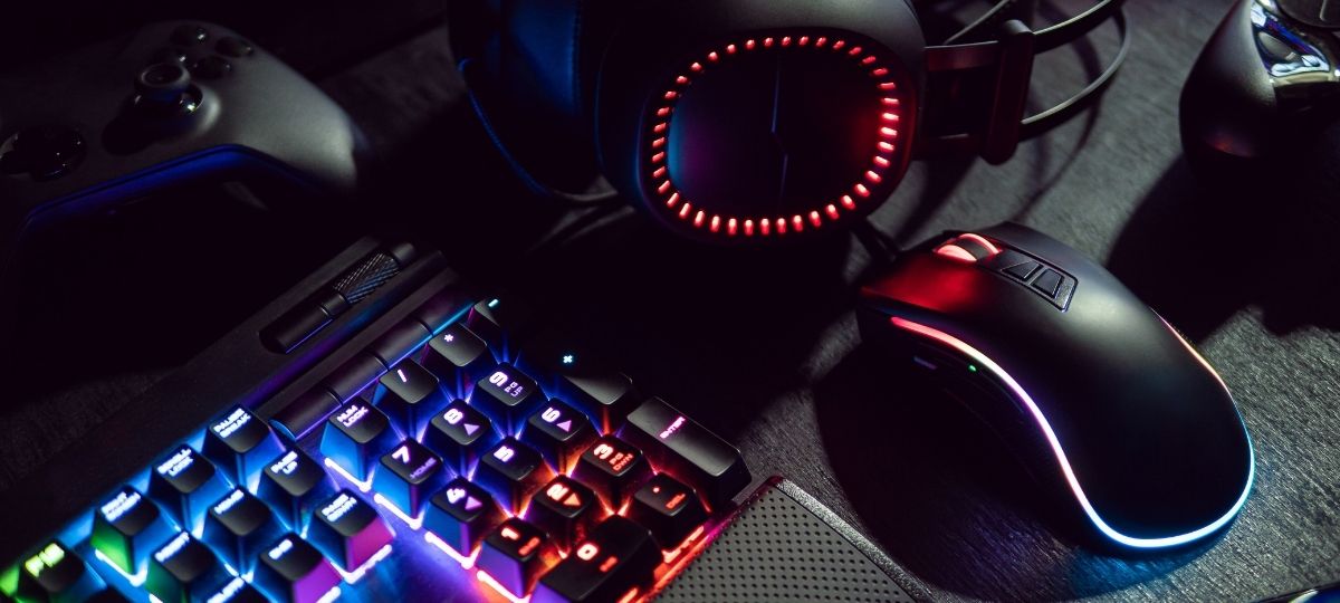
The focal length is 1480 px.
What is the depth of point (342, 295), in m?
0.413
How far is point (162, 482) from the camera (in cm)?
36.4
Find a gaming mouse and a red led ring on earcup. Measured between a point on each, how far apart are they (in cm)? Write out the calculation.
Gaming mouse: pixel (1070, 380), depth ~ 37.6 cm
Red led ring on earcup: pixel (777, 134), depth ~ 39.3 cm
Difference across the image ~ 9.7 cm
Depth difference = 39.3 - 37.6 = 1.7 cm
Total distance = sqrt(difference across the image**2 + depth difference**2) = sqrt(9.7**2 + 1.7**2) = 9.8 cm
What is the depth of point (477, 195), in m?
0.469
